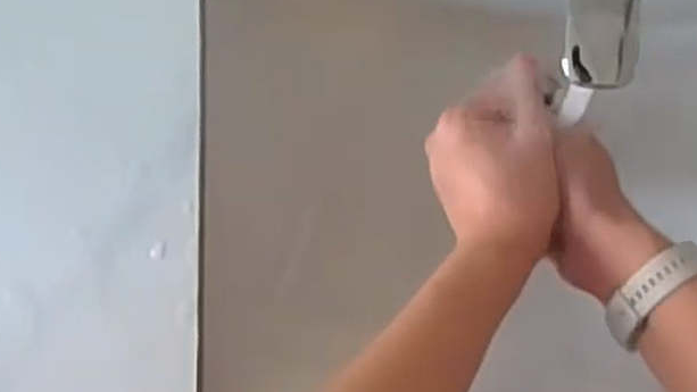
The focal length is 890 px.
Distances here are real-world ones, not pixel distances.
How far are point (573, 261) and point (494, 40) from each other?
0.621 feet

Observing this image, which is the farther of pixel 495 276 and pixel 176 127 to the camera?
pixel 176 127

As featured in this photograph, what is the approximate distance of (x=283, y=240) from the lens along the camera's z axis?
62.3cm

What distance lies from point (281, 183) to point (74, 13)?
0.173 meters

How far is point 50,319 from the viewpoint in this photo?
601mm

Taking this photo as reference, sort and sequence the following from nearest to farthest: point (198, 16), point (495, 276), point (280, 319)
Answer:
point (495, 276)
point (198, 16)
point (280, 319)

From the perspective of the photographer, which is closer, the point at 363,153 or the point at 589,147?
the point at 589,147

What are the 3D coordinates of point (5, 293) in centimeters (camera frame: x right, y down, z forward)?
(-22.1, 6.2, 60.1)

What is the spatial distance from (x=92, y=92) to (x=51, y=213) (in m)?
0.083

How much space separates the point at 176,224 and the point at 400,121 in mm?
174

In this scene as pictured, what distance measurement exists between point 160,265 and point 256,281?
0.219ft

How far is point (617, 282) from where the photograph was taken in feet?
1.628

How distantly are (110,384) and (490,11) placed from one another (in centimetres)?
36.1

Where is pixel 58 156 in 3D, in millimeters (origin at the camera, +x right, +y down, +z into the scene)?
(-184, -26, 584)

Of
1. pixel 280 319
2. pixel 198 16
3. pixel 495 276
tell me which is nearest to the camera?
pixel 495 276

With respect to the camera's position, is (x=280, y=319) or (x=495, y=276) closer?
(x=495, y=276)

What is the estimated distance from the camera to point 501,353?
2.074ft

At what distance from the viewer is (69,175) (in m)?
0.587

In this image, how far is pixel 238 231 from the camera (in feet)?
1.998

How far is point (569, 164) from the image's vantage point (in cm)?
50.3

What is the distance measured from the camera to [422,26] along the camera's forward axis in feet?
2.063

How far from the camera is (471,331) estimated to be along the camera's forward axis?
0.468 m

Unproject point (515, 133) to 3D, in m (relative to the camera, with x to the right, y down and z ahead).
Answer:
(0.097, -0.036, 0.505)
